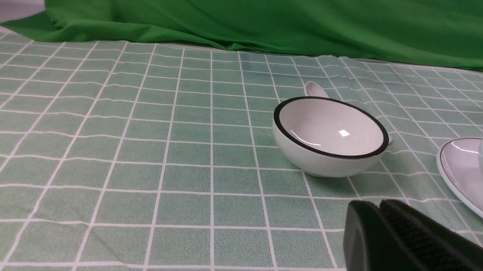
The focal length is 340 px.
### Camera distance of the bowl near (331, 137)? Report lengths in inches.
14.6

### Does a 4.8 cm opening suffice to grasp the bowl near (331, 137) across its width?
no

